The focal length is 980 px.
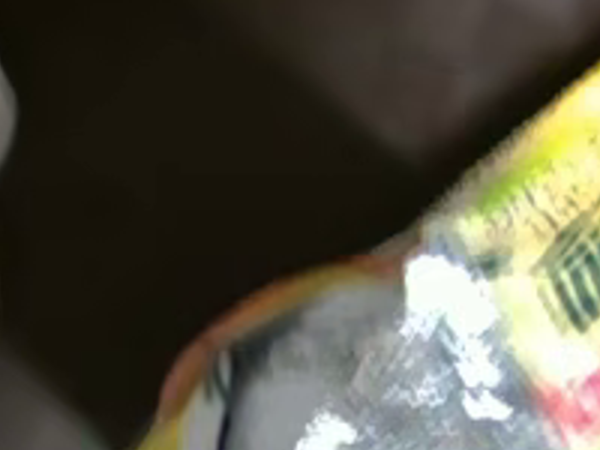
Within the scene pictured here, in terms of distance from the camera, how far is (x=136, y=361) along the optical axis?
0.15m

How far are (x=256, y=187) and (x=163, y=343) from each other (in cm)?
2.8

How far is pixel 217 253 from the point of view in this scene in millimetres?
151

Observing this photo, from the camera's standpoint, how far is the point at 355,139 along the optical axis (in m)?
0.15

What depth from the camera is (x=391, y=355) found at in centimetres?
13.4

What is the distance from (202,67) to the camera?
0.15m

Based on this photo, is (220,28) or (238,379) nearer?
(238,379)

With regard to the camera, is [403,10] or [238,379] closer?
[238,379]

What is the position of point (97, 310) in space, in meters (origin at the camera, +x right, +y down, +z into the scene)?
(-0.031, 0.013, 0.148)

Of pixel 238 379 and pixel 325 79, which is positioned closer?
pixel 238 379

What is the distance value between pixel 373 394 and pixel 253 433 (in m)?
0.02

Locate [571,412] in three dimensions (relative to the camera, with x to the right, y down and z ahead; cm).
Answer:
(3.8, 2.7, 14.4)

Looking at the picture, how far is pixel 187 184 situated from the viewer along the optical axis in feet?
0.49

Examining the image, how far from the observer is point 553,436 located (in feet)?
0.47

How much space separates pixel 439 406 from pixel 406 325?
12 millimetres

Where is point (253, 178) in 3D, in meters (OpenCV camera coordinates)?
(-0.008, -0.007, 0.152)

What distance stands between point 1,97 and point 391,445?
7.3 centimetres

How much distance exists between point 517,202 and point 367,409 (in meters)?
0.04

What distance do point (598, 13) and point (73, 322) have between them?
96 mm

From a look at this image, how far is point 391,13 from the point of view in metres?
0.15

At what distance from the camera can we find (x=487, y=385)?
0.460ft
